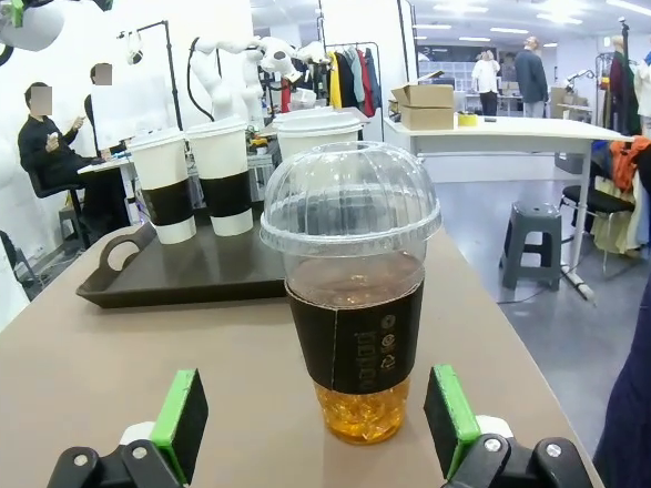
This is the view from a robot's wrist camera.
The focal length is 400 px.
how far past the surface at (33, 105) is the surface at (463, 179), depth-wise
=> 1.88 meters more distance.
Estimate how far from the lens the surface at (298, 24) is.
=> I'd estimate 4.77 meters.
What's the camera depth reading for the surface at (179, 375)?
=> Estimated at 0.12 meters.
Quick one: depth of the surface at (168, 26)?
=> Somewhere near 2.11 meters.
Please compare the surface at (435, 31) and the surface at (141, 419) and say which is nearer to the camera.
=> The surface at (141, 419) is the nearer one.
